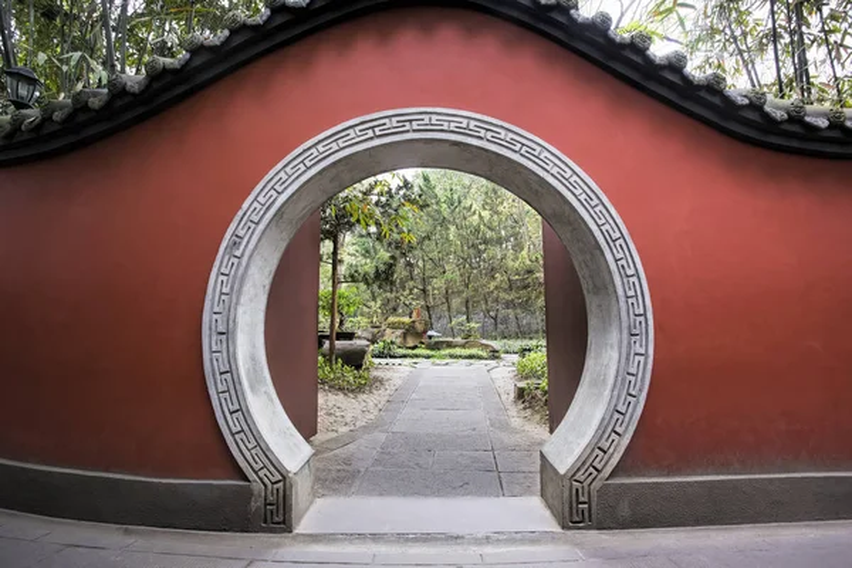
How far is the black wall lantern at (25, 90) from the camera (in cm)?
322.9
